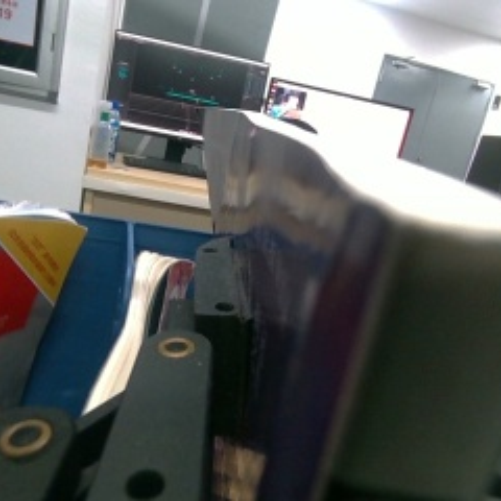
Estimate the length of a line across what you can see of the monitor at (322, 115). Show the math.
Actual span ≈ 60.2 cm
Edge pixels: (266, 102), (405, 135)
Apparent span = sqrt((405 - 266)^2 + (135 - 102)^2) = 143 px
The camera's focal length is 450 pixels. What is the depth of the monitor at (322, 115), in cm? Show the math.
Distance = focal length * actual span / apparent span = 450 * 60.2 / 143 = 189.4 cm
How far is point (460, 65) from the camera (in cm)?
465.2
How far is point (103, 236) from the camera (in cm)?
24.6
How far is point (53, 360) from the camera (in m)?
0.259
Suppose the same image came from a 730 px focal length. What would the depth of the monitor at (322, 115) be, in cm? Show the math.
Distance = focal length * actual span / apparent span = 730 * 60.2 / 143 = 307.3 cm
